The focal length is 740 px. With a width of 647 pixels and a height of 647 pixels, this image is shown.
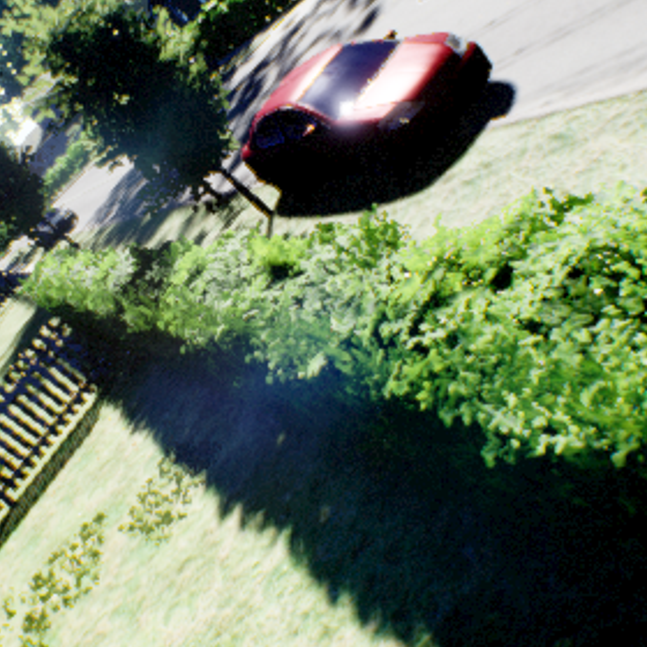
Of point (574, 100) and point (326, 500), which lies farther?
point (574, 100)

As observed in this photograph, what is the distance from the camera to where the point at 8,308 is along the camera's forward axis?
35703mm

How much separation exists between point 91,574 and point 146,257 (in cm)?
410

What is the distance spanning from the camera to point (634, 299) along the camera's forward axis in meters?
3.23

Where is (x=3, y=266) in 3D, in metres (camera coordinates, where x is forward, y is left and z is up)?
(58.67, 27.06, 4.77)

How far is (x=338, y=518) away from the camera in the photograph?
6.47m

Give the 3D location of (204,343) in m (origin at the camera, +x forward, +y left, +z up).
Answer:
(6.59, 1.10, -0.16)

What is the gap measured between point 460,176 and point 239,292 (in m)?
3.28

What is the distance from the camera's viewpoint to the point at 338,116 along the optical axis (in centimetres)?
1013

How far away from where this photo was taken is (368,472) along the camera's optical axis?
21.6ft

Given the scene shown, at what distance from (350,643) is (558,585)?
1578mm

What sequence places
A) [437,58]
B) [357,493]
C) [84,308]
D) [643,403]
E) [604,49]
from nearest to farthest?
[643,403]
[357,493]
[604,49]
[437,58]
[84,308]

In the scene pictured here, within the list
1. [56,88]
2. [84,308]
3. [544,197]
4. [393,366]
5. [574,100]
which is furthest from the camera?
[84,308]

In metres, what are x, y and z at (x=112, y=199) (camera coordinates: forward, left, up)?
(33.45, 10.06, 5.88)

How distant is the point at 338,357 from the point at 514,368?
128 cm

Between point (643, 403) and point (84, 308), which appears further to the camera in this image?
point (84, 308)

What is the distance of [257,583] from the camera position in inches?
262

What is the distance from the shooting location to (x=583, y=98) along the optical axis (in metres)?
7.92

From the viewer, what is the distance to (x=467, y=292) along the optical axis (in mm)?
4117

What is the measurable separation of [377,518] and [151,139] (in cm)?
716

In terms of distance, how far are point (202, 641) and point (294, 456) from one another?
6.15 feet

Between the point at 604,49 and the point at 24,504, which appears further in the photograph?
the point at 24,504

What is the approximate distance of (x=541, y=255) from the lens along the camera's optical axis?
12.2ft
